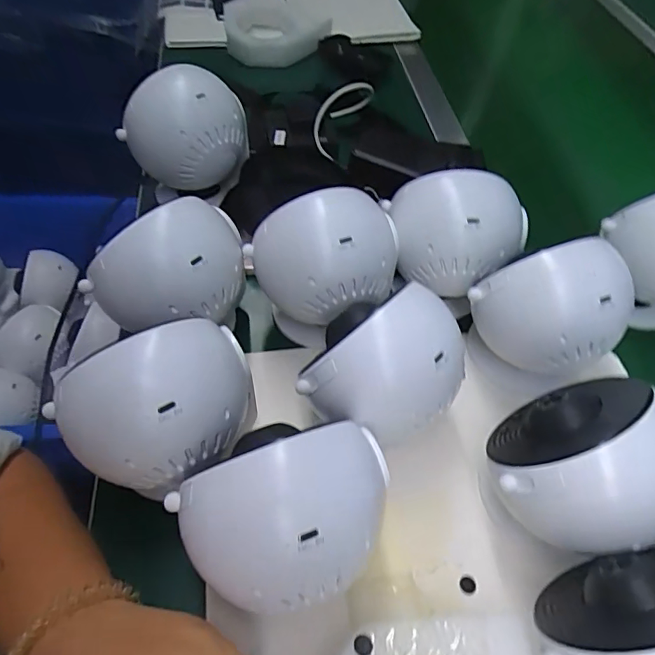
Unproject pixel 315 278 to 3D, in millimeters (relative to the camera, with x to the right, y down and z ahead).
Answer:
(-9, -33, 342)

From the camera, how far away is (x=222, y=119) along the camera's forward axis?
44.1 centimetres

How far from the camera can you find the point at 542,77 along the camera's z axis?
147.5 centimetres

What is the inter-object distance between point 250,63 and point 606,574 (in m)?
0.738

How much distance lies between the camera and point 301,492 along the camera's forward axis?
0.239 m

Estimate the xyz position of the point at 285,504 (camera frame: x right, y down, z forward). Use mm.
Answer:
(-20, 84, 236)

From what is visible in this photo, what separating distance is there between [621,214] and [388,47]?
19.15 inches

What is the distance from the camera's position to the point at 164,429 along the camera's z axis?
0.259 m

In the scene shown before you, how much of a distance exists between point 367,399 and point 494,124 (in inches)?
62.12

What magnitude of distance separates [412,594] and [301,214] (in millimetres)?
257

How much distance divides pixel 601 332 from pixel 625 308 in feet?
0.070

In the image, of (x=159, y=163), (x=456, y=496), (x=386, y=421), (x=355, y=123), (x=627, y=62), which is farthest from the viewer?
(x=627, y=62)

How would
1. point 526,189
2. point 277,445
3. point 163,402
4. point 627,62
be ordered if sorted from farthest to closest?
point 526,189 > point 627,62 > point 163,402 > point 277,445

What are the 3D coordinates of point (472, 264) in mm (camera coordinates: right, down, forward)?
(109, -47, 373)

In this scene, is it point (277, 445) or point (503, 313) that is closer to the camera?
point (277, 445)

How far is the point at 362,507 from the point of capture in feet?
0.838

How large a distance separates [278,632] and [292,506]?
109mm

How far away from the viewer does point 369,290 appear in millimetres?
358

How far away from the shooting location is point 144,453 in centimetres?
26.0

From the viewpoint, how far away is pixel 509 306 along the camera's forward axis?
13.60 inches

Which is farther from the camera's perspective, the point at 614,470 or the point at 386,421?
the point at 386,421

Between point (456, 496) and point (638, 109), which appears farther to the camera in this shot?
point (638, 109)

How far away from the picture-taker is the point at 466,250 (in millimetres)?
370
